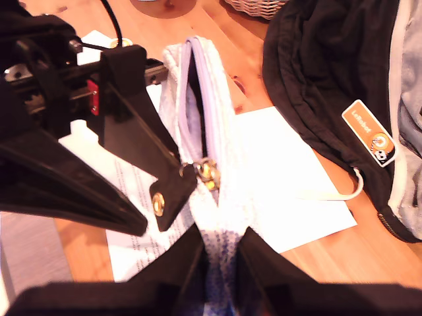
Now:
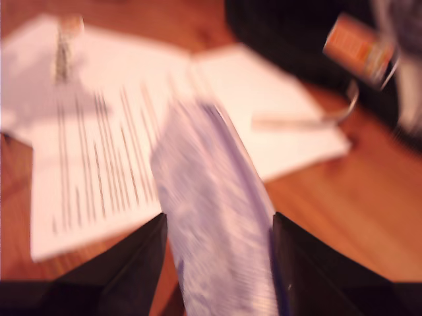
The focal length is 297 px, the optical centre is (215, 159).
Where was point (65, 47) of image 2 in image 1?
hidden
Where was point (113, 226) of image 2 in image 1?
hidden
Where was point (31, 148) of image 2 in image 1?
hidden
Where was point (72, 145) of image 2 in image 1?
[130, 181]
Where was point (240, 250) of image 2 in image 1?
out of view
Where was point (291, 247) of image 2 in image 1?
on the gripper
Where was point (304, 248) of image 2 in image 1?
on the gripper
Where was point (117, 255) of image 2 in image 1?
on the gripper
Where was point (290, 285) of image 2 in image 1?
on the gripper
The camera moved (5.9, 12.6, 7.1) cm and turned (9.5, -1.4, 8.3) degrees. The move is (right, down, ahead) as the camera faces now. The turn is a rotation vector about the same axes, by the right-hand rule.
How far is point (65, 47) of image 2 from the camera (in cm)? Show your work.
In image 1: hidden, so can't triangulate
Estimated depth ≈ 45.2 cm
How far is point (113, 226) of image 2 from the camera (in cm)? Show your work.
In image 1: hidden, so can't triangulate
Estimated depth ≈ 25.9 cm
